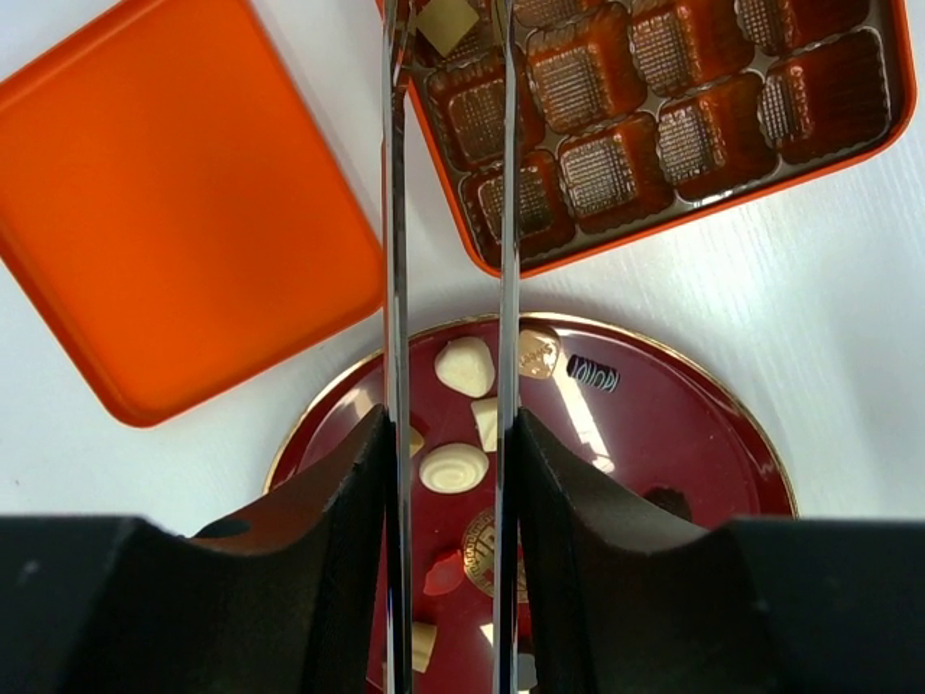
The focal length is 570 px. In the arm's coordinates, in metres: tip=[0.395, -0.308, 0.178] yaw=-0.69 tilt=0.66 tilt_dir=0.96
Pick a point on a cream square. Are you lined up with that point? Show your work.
Cream square: pixel (447, 22)
Where the gripper would land, going straight down: (472, 325)
Offset right in the image: about -0.012 m
Offset up in the image: about 0.138 m
Image right, in the arm's axes = (cos(yaw), sin(yaw)) = (cos(-0.69), sin(-0.69)) = (0.771, -0.637)
Image up, in the arm's axes = (-sin(yaw), cos(yaw)) = (0.637, 0.771)
Move = offset right * image right + offset up * image up = -0.012 * (0.771, -0.637) + 0.138 * (0.637, 0.771) = (0.079, 0.114) m
New position = tip + move = (0.395, -0.308) + (0.079, 0.114) = (0.474, -0.194) m
Distance to move = sqrt(0.079^2 + 0.114^2) = 0.139 m
Lined up (within 0.02 m)? 0.139 >= 0.02, so no
